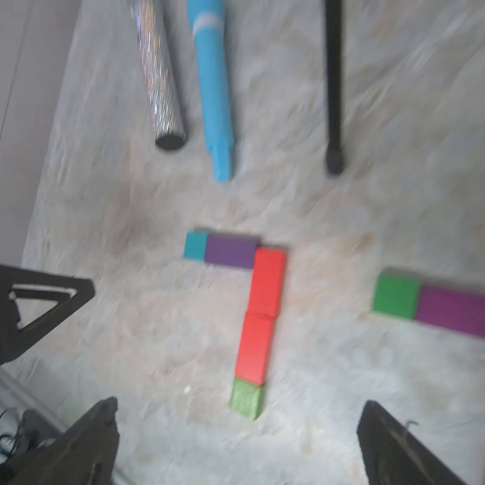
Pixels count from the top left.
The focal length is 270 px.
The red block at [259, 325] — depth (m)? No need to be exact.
Roughly 0.26m

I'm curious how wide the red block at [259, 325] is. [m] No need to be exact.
Roughly 0.03m

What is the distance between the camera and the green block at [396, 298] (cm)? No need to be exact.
Roughly 21cm

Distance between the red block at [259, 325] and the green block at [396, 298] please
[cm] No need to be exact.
Roughly 12cm

